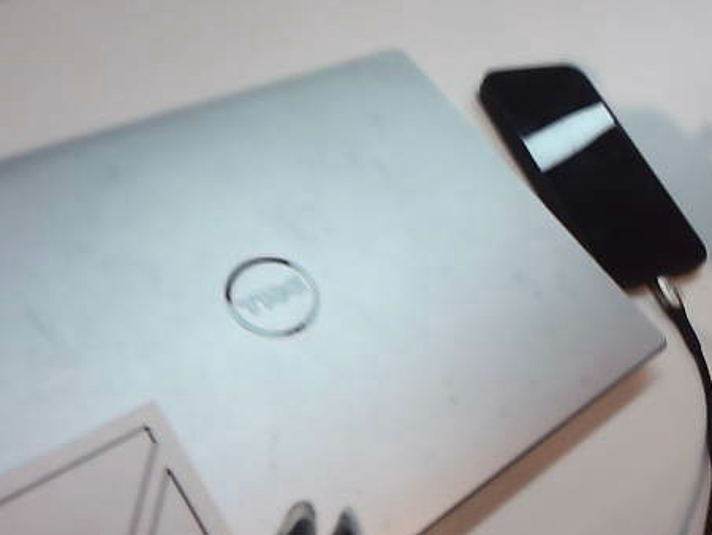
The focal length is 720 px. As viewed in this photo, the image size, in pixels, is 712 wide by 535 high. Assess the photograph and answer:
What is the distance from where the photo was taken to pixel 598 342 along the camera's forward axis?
339mm

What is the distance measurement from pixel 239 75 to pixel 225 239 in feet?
0.436

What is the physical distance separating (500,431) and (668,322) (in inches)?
5.52

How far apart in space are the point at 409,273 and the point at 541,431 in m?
0.092

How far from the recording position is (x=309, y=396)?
291mm

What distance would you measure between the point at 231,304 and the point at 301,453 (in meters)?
0.070

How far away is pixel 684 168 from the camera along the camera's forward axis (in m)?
0.459

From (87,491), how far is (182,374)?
0.053m

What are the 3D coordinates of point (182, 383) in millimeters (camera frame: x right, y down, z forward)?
(-67, 45, 282)

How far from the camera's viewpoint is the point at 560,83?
0.462 meters

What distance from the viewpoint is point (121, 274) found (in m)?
0.302

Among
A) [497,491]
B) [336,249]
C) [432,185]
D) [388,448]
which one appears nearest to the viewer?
[388,448]

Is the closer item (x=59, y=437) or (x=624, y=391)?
(x=59, y=437)

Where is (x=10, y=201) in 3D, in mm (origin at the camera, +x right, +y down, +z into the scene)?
(-144, -28, 309)

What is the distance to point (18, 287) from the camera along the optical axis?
28.9 centimetres

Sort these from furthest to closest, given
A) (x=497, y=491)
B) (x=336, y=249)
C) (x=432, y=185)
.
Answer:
(x=432, y=185), (x=336, y=249), (x=497, y=491)

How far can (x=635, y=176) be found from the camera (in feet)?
1.404

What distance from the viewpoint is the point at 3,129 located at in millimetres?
355

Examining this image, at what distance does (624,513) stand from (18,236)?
283 millimetres

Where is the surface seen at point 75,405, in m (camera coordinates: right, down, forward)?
(-0.102, 0.050, 0.268)

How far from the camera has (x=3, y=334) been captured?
0.277 metres

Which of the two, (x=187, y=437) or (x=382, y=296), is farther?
(x=382, y=296)

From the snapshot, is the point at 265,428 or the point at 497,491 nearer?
the point at 265,428
